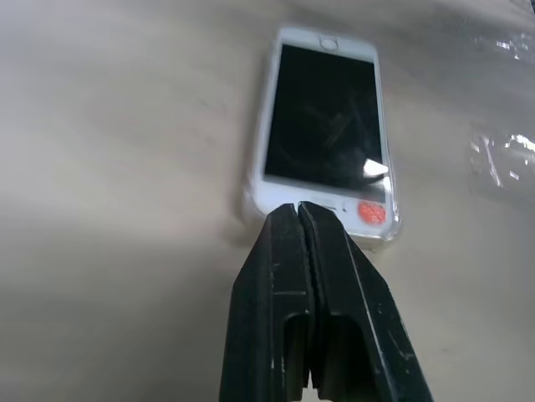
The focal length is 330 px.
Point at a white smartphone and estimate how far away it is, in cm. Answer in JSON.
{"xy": [320, 151], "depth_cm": 13.4}
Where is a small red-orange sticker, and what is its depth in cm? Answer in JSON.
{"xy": [372, 213], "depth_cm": 12.1}
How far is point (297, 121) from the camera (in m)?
0.140
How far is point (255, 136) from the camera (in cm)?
13.9
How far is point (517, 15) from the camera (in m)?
0.259
